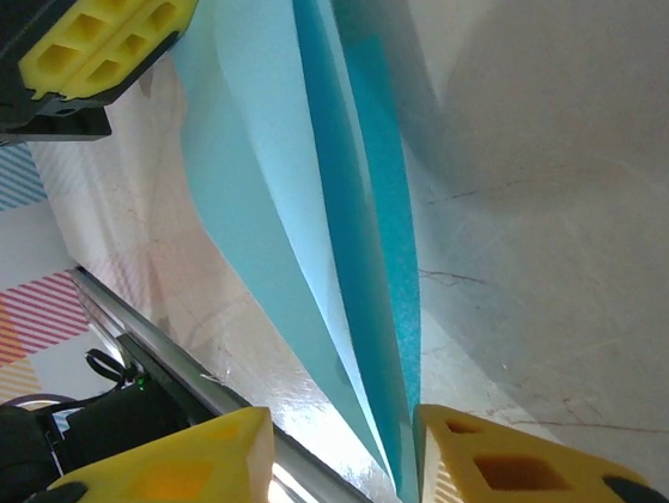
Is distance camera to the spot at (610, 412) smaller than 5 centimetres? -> no
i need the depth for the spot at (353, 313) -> about 9.3 centimetres
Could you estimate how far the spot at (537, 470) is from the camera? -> about 7.0 centimetres
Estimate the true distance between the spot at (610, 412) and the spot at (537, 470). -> about 2.0 centimetres
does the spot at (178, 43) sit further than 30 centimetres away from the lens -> no
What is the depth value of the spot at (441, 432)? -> about 7.6 centimetres
